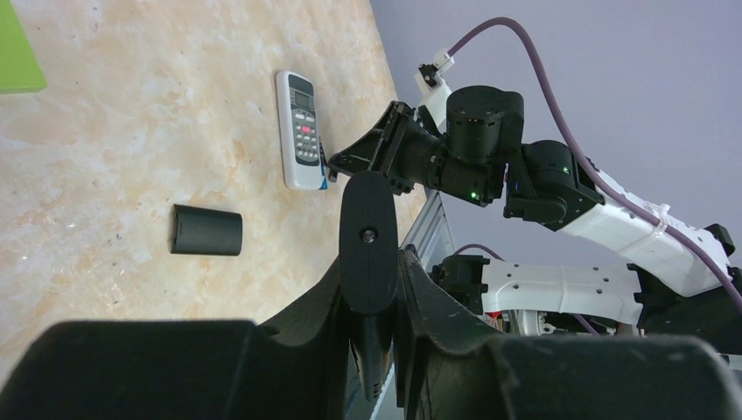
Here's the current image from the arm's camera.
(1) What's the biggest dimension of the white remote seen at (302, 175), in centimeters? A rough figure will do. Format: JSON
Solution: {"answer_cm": 13}
